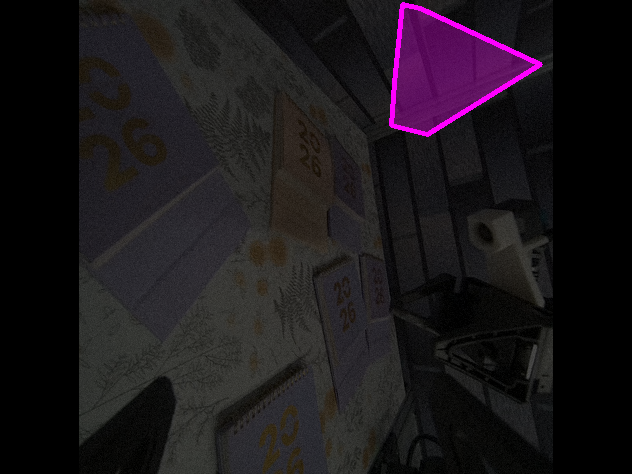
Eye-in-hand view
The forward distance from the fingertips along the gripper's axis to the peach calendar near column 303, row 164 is 15 inches.
